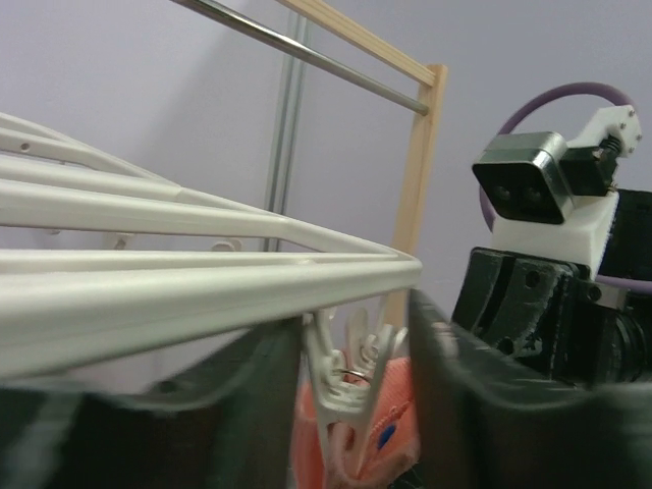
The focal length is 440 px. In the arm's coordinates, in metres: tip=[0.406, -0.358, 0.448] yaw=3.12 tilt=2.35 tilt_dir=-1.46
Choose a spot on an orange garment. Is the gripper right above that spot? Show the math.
Orange garment: pixel (390, 458)
Going straight down, the gripper lands at: (333, 460)
Error right in the image ≈ 0.023 m
Error up in the image ≈ 0.017 m
Image right, in the arm's axes = (cos(yaw), sin(yaw)) = (cos(3.12), sin(3.12)) = (-1.000, 0.022)
Image up, in the arm's axes = (-sin(yaw), cos(yaw)) = (-0.022, -1.000)
Move = error right × image right + error up × image up = 0.023 × (-1.000, 0.022) + 0.017 × (-0.022, -1.000) = (-0.023, -0.016) m
New position = tip + move = (0.406, -0.358) + (-0.023, -0.016) = (0.383, -0.374) m
Distance to move = √((-0.023)² + (-0.016)²) = 0.028 m
Lined up (within 0.02 m)? 0.028 ≥ 0.02, so no
